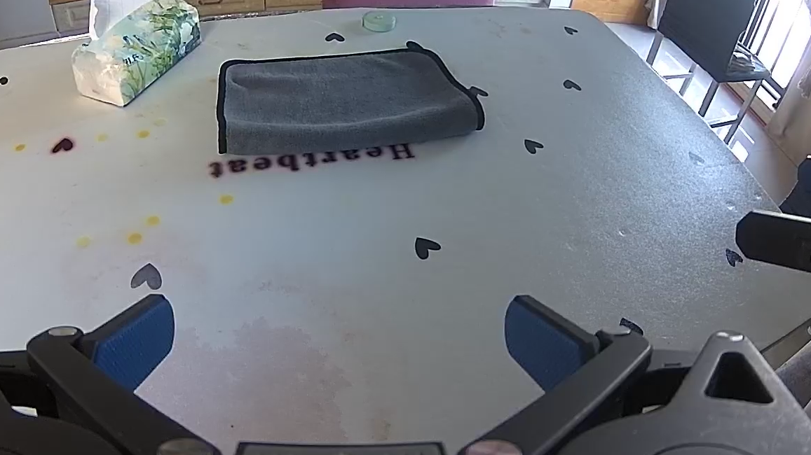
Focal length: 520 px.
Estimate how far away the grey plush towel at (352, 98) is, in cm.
62.2
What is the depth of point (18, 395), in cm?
8.3
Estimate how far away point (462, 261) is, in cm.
46.7
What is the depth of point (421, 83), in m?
0.64
